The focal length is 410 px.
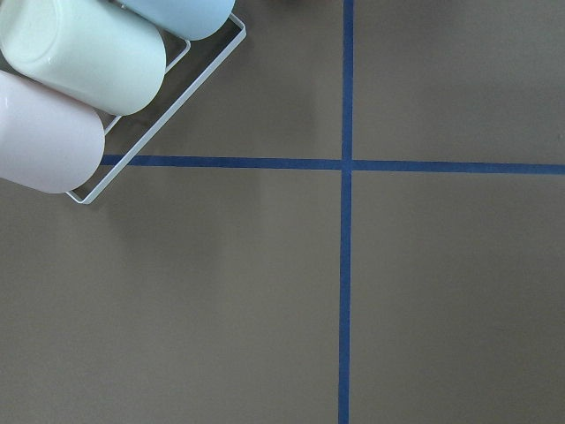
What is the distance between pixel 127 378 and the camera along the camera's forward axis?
0.38 m

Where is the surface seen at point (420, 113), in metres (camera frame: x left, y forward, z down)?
(-0.133, 0.398, -0.098)

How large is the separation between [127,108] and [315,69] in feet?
0.61

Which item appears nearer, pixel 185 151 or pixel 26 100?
pixel 26 100

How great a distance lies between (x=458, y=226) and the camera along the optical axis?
1.293ft

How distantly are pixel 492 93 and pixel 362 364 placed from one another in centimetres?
29.0

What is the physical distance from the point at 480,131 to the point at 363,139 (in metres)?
0.12

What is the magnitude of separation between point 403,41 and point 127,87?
10.49 inches

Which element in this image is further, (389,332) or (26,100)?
(389,332)

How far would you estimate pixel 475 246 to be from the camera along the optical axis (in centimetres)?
39.3

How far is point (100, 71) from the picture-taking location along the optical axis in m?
0.26

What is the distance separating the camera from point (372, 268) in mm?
391

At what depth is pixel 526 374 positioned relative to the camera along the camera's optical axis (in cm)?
38.9

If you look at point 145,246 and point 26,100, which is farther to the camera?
point 145,246

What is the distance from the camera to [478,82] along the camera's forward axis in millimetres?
400

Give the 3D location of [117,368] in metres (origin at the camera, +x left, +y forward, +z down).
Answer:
(0.155, 0.384, 0.145)

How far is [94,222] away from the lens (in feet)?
1.28

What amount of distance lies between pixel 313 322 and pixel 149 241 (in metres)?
0.17

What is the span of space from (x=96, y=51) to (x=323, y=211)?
0.753 feet

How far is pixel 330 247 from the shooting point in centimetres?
39.1

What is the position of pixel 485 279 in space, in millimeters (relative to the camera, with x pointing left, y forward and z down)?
(-194, 392, 62)
